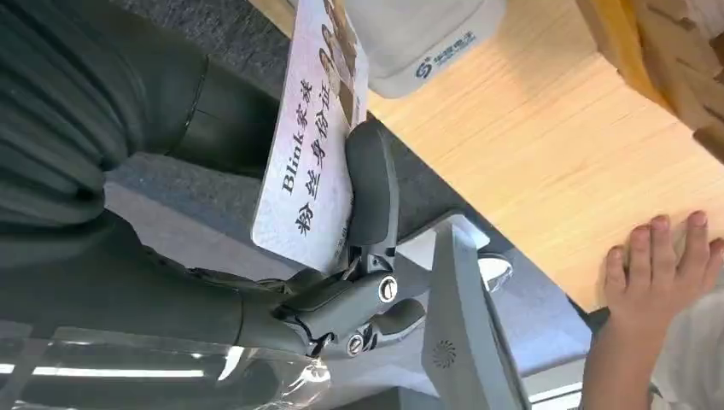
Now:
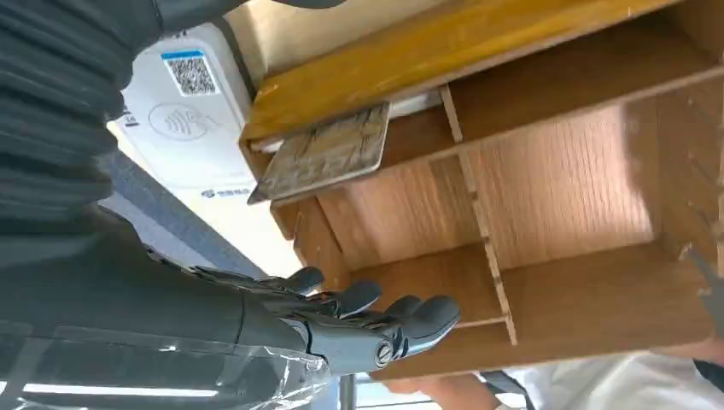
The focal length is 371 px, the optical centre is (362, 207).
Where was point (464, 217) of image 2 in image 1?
out of view
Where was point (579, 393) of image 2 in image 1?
out of view
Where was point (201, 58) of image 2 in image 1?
out of view
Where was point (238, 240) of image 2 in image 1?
[436, 157]
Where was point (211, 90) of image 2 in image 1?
out of view
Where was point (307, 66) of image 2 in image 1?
out of view
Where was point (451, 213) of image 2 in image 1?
out of view
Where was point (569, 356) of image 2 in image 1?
out of view
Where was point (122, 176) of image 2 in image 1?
[235, 220]
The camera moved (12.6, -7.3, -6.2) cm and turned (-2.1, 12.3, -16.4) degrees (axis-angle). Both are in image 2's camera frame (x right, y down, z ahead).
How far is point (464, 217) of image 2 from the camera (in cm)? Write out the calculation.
Same point in image 1: out of view, so can't triangulate
Depth ≈ 23.5 cm
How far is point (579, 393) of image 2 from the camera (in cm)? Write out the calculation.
Same point in image 1: out of view, so can't triangulate
Depth ≈ 82.1 cm
